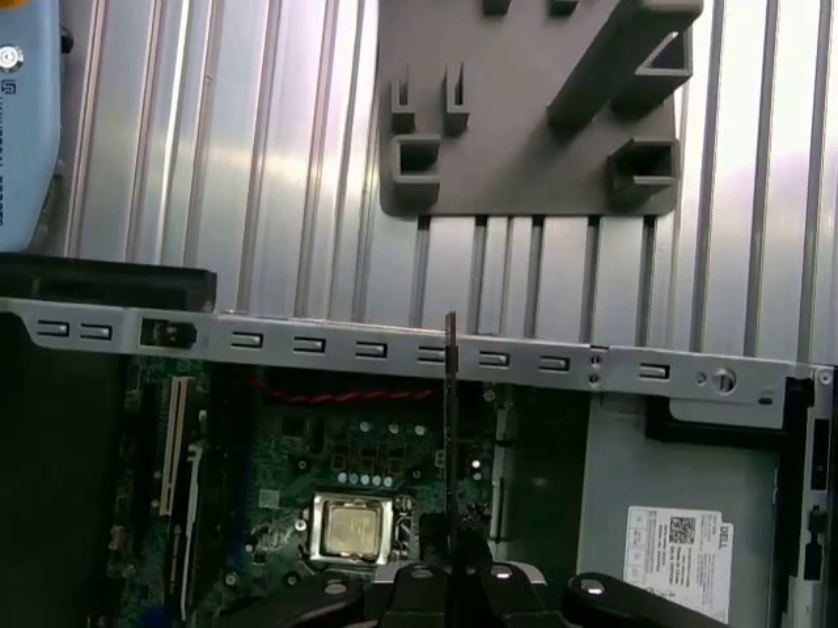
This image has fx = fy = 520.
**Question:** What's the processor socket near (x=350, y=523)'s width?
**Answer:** Something like 0.051 meters.

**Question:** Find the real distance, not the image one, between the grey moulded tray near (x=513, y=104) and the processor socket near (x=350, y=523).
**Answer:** Just about 0.303 meters.

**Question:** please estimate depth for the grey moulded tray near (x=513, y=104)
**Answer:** The grey moulded tray near (x=513, y=104) sits about 0.358 meters away.

